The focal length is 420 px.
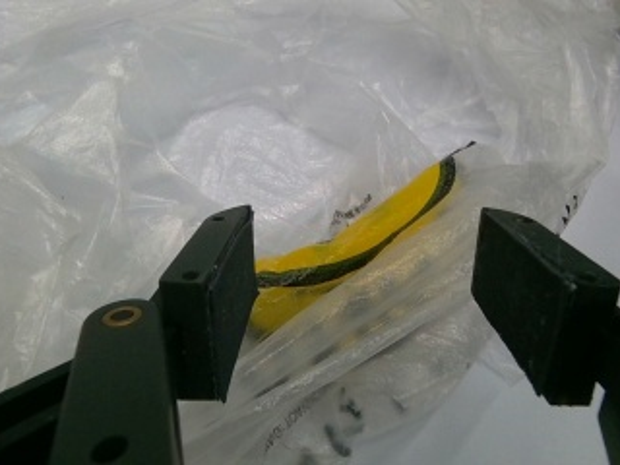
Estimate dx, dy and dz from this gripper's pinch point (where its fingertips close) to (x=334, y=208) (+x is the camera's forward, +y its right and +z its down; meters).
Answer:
(0.071, -0.003, -0.013)

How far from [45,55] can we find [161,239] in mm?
98

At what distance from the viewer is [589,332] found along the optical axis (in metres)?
0.071

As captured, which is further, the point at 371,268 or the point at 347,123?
the point at 347,123

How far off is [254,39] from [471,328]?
0.165 meters

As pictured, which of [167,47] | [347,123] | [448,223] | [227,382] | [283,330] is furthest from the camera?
[347,123]

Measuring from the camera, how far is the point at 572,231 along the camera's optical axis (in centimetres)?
21.6

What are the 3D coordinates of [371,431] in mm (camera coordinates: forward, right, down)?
(138, 20, 66)

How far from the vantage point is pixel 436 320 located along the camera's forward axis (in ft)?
0.465

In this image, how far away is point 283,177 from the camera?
0.621 ft

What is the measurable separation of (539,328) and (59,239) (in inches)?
4.26

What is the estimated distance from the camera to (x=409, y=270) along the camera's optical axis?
139 mm

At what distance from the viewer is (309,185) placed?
0.189 metres

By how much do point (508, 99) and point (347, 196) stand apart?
0.384 ft

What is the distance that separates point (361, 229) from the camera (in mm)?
147

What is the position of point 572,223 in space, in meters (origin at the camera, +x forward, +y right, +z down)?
(0.219, 0.140, -0.005)

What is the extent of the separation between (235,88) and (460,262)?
0.131m

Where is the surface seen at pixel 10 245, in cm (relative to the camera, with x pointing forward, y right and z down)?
(9.6, -6.7, 0.3)

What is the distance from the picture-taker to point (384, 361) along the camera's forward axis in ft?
0.450

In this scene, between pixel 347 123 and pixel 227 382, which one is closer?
pixel 227 382

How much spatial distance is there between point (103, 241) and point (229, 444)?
7.7cm

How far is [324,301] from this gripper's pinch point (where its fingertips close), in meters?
0.030

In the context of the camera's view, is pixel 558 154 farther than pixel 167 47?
Yes

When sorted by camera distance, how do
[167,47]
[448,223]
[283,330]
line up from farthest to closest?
[167,47], [448,223], [283,330]

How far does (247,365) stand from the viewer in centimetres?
11.6

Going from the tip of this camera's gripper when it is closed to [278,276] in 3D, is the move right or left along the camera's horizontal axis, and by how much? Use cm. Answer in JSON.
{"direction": "left", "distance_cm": 2.4}

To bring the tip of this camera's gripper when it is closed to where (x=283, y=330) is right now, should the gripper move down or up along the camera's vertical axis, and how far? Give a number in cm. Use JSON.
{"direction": "down", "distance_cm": 2.7}
